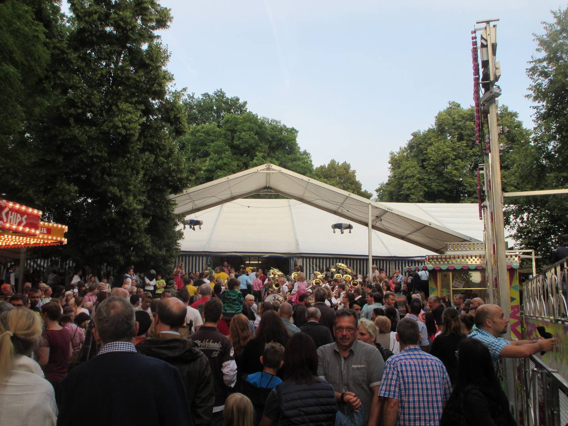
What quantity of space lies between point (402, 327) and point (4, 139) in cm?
1343

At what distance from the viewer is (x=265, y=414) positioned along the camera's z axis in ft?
10.1

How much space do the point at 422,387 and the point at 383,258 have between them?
2172cm

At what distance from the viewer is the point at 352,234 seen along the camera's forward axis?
2628 centimetres

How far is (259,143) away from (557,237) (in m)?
24.3

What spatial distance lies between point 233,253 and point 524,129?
16.7m

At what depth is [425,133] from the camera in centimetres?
4138

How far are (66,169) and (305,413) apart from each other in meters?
13.8

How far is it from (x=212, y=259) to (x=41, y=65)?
548 inches

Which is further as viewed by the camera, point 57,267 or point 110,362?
point 57,267

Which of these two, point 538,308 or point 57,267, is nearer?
point 538,308

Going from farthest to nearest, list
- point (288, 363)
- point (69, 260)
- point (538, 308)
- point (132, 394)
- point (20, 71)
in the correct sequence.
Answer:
point (69, 260)
point (20, 71)
point (538, 308)
point (288, 363)
point (132, 394)

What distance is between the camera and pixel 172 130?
1838cm

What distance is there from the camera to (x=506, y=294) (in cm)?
632

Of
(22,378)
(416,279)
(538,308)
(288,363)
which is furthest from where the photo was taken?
(416,279)

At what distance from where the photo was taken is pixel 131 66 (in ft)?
53.1

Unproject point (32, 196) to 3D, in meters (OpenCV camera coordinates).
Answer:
(-7.62, -0.50, 14.58)

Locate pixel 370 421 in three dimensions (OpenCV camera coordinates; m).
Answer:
(0.62, 1.48, 3.41)

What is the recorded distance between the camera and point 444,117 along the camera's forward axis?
41000mm

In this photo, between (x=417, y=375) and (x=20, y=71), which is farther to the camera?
(x=20, y=71)

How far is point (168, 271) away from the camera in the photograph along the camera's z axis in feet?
58.9

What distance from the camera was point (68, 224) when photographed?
51.0 ft

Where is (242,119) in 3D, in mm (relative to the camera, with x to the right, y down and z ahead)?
(-3391, -7707, 39594)
